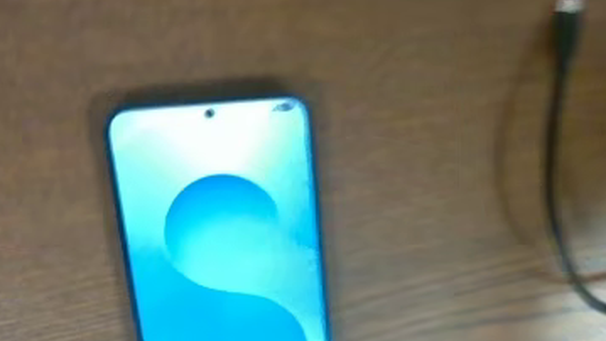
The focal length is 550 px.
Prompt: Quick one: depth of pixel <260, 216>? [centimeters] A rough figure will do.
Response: about 22 centimeters

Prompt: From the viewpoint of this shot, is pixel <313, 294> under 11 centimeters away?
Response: no

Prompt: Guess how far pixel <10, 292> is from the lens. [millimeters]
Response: about 213 millimeters

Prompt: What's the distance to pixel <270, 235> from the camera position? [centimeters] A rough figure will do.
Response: about 22 centimeters

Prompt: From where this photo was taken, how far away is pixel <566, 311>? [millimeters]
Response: about 252 millimeters

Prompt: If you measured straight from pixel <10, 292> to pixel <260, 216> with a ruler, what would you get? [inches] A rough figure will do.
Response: about 4 inches

